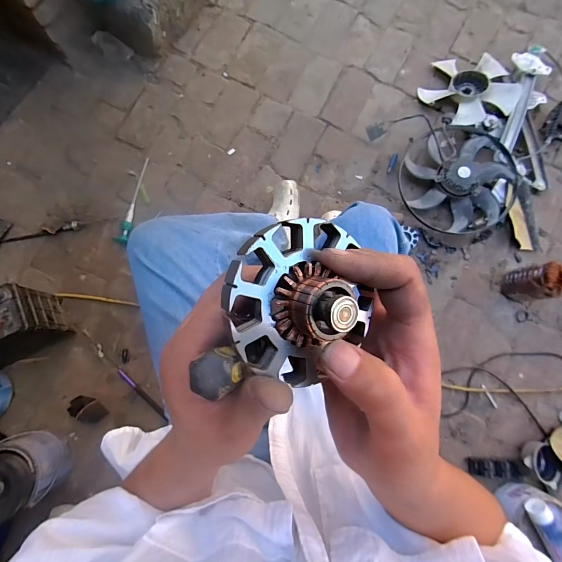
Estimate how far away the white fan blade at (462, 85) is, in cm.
106.0
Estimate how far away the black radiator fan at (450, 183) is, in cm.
98.5
